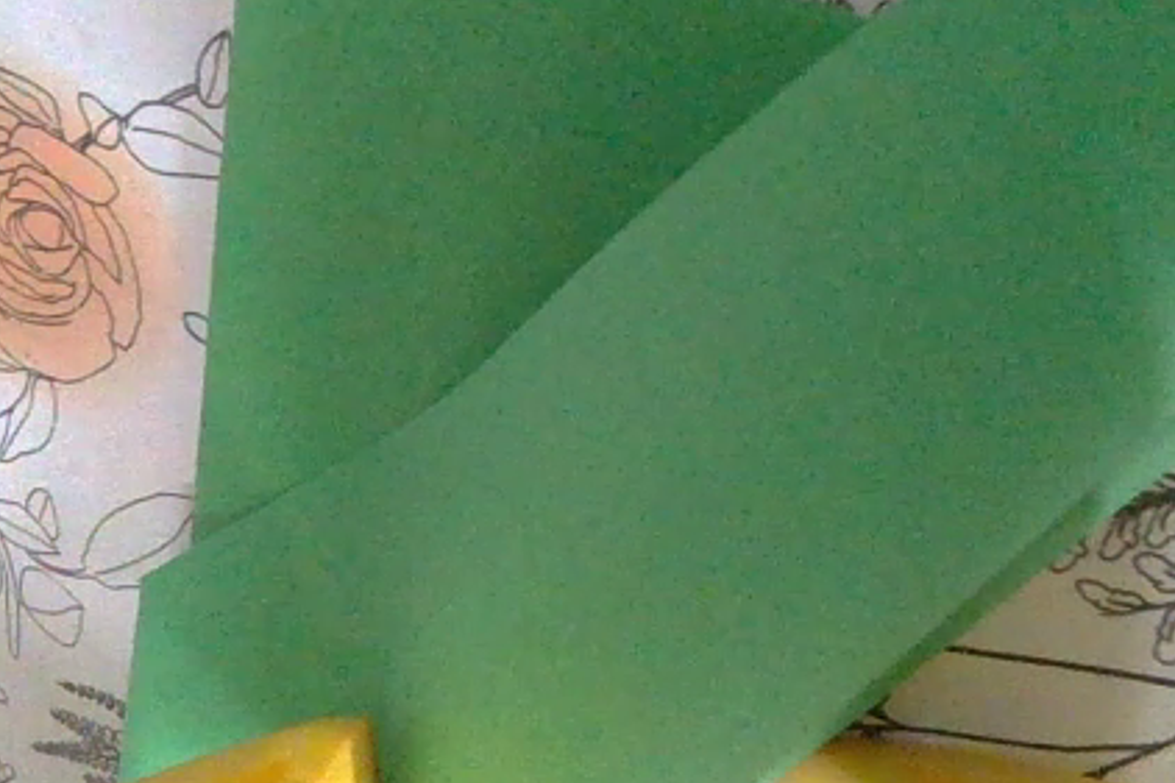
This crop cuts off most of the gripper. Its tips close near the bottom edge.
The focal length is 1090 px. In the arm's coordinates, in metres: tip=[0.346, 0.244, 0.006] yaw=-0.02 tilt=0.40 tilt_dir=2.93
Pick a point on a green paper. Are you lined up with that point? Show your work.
Green paper: at (736, 352)
Going straight down, the gripper lands at: (606, 767)
Gap right in the image ≈ 0.011 m
Gap up in the image ≈ 0.042 m
Image right, in the arm's axes = (cos(yaw), sin(yaw)) = (cos(-0.02), sin(-0.02)) = (1.000, -0.020)
Image up, in the arm's axes = (-sin(yaw), cos(yaw)) = (0.020, 1.000)
Move = gap right * image right + gap up * image up = 0.011 * (1.000, -0.020) + 0.042 * (0.020, 1.000) = (0.012, 0.042) m
Goal = tip + move = (0.346, 0.244) + (0.012, 0.042) = (0.358, 0.286) m
Distance to move = sqrt(0.012^2 + 0.042^2) = 0.044 m
Lined up (within 0.02 m)? 0.044 >= 0.02, so no
